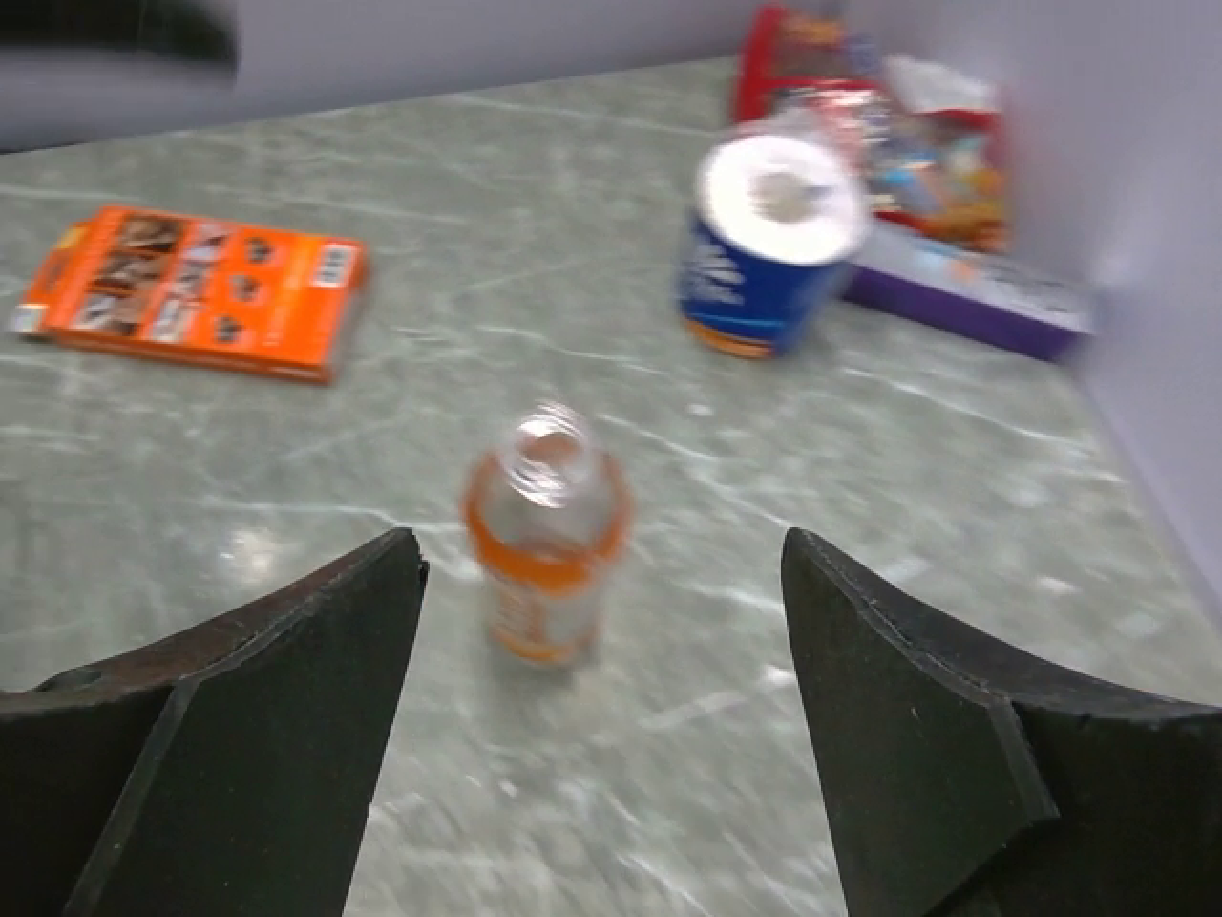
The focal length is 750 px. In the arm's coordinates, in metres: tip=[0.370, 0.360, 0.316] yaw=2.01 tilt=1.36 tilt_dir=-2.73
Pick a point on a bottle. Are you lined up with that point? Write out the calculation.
Bottle: at (548, 505)
Spot straight below the gripper: (551, 736)
Gap right in the picture ≈ -0.010 m
Gap up in the picture ≈ 0.049 m
Picture right, in the arm's axes = (cos(yaw), sin(yaw)) = (cos(2.01), sin(2.01)) = (-0.425, 0.905)
Picture up, in the arm's axes = (-sin(yaw), cos(yaw)) = (-0.905, -0.425)
Move = gap right × picture right + gap up × picture up = -0.010 × (-0.425, 0.905) + 0.049 × (-0.905, -0.425) = (-0.040, -0.030) m
New position = tip + move = (0.370, 0.360) + (-0.040, -0.030) = (0.330, 0.330) m
Length of the move = √((-0.040)² + (-0.030)²) = 0.050 m
Lined up (within 0.02 m)? 0.050 ≥ 0.02, so no
